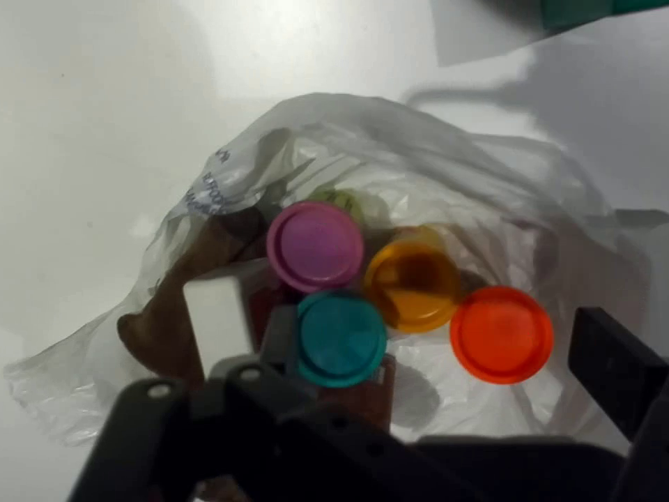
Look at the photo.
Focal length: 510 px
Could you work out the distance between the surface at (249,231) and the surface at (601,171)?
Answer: 7.7 inches.
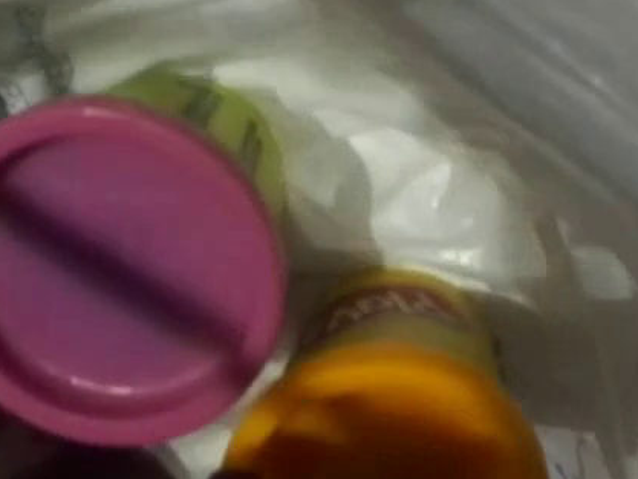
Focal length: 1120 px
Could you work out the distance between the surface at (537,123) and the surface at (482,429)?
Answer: 1.8 inches.
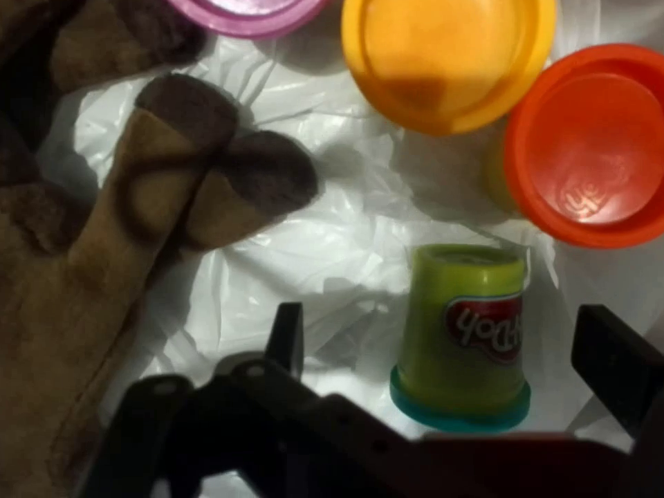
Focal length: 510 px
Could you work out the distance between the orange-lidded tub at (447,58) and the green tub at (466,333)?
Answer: 3.3 inches.
